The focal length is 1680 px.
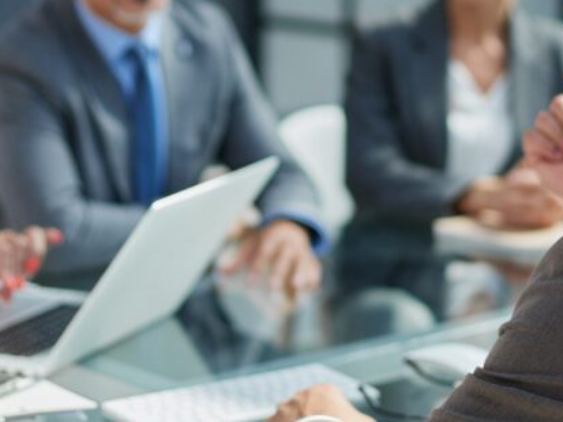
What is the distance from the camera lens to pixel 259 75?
238 inches

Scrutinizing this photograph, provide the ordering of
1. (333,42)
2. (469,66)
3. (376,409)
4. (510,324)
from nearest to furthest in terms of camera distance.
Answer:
(510,324), (376,409), (469,66), (333,42)

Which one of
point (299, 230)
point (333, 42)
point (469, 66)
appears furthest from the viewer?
point (333, 42)

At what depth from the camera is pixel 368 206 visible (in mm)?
3249

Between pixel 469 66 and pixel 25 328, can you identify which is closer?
pixel 25 328

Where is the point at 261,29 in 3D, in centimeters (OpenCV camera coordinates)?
(-7, -65, 601)

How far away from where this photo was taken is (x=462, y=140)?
3.40m

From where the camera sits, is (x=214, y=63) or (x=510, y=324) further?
(x=214, y=63)

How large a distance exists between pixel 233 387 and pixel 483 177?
4.17 ft

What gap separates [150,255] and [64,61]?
2.66 ft

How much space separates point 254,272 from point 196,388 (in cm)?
63

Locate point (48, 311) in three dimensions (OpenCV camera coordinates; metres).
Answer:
(-0.33, 0.14, 2.41)

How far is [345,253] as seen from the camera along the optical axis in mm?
2910

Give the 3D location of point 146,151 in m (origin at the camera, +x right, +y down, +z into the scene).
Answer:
(-0.24, -0.11, 3.00)

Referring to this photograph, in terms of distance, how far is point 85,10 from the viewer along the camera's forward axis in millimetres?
2989

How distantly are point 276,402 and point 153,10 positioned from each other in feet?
3.57

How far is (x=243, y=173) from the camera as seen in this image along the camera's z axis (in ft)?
7.72

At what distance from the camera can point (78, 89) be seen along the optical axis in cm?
292

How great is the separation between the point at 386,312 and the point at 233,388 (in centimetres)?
45

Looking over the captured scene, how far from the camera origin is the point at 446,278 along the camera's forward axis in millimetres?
2726

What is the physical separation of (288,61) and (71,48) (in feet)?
9.90

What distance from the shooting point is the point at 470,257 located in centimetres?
286
